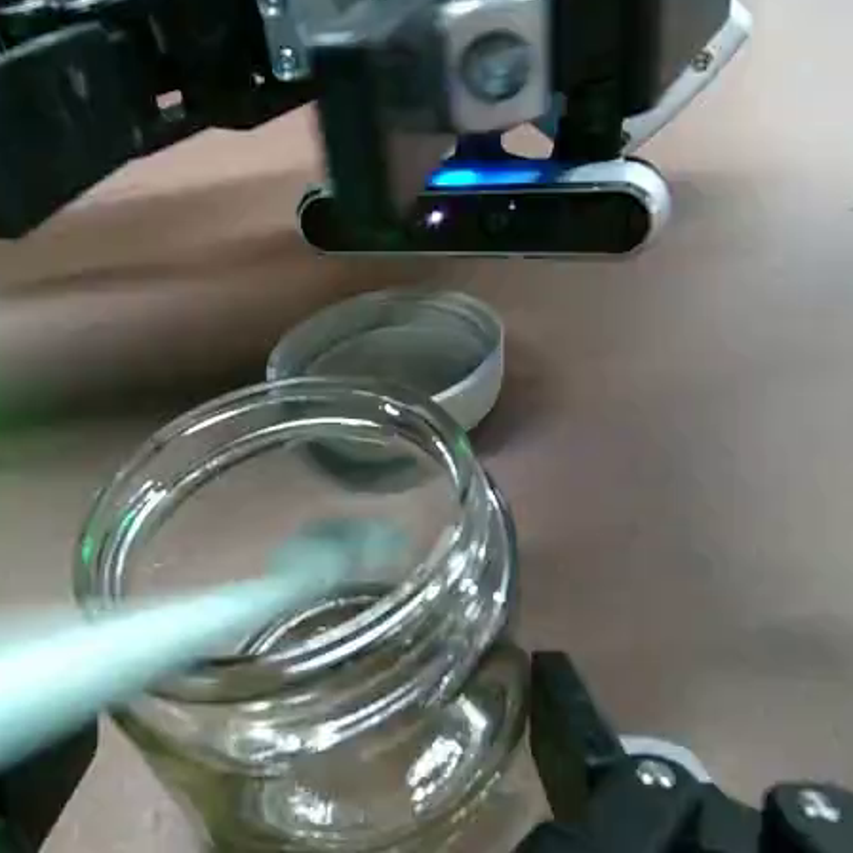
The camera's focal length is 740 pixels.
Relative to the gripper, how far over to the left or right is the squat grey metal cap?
right by 0.019 m
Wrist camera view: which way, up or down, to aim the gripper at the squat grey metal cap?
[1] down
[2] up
[2]
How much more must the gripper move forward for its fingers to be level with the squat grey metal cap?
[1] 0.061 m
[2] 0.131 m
[2]
